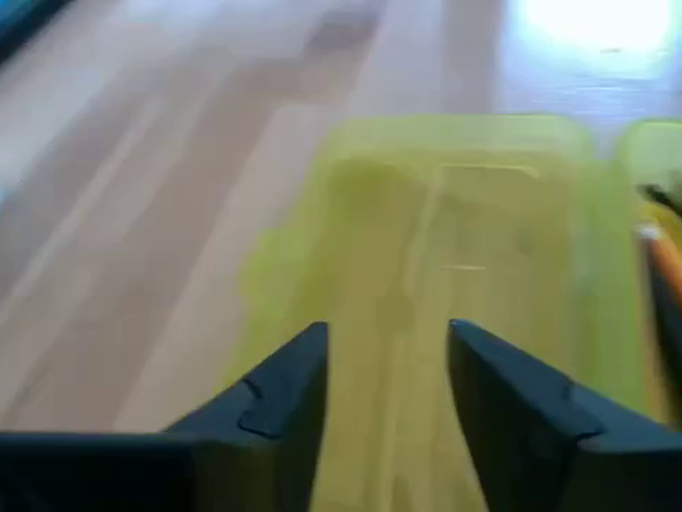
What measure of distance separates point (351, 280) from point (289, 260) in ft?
0.12

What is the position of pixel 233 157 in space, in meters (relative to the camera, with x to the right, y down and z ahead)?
(-0.069, -0.063, 0.295)

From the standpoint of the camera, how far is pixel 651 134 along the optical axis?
0.28m

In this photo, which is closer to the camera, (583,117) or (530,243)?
(530,243)

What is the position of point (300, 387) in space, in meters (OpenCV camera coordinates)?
(-0.007, 0.021, 0.075)

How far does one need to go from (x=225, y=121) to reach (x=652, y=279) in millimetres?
268

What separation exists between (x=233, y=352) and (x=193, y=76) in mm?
237

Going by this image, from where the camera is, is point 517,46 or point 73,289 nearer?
point 73,289

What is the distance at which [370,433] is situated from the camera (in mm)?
191

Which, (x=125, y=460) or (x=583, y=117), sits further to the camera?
(x=583, y=117)

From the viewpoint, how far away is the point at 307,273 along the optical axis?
23.9 centimetres

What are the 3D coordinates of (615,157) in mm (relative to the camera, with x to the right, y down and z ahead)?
(163, -59, 276)

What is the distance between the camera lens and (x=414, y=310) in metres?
0.22

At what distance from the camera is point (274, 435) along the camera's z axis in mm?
62

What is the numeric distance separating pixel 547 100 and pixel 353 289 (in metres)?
0.19

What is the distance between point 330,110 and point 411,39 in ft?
0.34

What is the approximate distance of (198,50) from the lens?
372 millimetres

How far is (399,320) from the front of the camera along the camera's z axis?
0.724ft

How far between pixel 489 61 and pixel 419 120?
84 millimetres

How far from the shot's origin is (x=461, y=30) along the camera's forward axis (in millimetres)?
364

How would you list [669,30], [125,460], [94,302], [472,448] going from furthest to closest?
[669,30] → [94,302] → [472,448] → [125,460]

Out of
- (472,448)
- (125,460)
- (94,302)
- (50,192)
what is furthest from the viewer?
(50,192)

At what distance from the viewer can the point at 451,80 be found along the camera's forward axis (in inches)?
12.92
